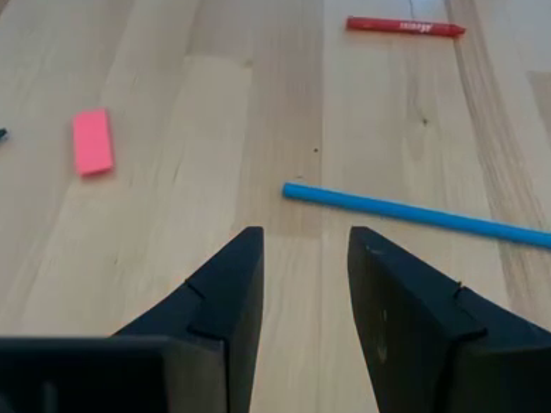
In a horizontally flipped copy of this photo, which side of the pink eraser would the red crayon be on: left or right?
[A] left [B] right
[A]

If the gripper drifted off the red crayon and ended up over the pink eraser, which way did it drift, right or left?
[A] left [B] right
[A]

